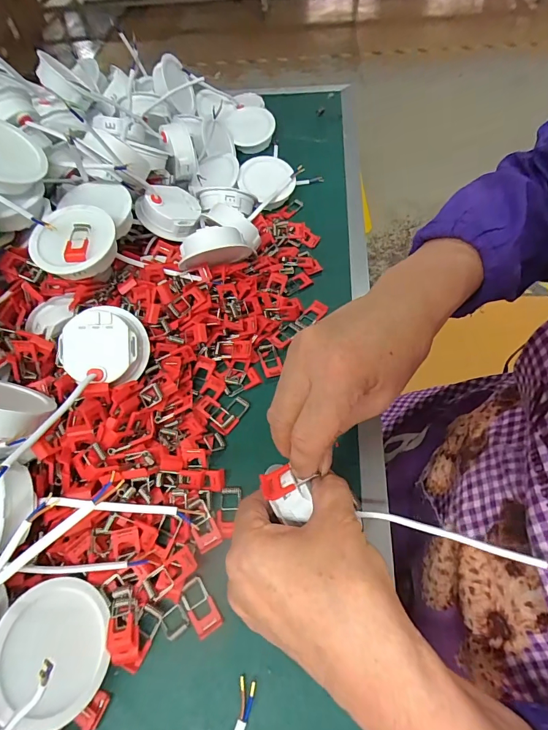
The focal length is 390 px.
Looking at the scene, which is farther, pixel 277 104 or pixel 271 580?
pixel 277 104

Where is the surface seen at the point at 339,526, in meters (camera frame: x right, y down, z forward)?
(0.033, 0.081, 0.199)

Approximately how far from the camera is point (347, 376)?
7.60 inches

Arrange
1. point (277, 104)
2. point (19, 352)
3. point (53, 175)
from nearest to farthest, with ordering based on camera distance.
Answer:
point (19, 352) → point (53, 175) → point (277, 104)

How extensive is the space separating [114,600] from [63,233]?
29.1 centimetres

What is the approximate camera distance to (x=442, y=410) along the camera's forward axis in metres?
0.418

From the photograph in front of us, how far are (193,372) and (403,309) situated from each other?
0.213 meters

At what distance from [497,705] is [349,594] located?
0.085 meters

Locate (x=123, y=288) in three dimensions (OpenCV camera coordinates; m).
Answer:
(-0.140, -0.071, 0.367)

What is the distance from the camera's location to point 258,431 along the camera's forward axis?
0.347m

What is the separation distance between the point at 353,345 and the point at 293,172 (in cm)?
37.3

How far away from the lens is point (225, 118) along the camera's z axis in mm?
583

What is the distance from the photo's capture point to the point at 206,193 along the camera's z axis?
444 mm

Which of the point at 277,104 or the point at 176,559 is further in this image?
the point at 277,104

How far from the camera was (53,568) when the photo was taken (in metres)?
0.255

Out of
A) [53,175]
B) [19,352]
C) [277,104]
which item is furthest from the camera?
[277,104]

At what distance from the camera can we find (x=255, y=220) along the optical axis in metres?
0.464

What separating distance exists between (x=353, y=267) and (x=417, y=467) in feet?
4.632

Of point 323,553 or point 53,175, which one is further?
point 53,175

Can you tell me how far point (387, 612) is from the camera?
0.539 ft

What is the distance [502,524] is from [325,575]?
157mm

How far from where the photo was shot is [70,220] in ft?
1.125

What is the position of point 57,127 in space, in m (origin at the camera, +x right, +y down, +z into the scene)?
(-0.241, -0.263, 0.438)
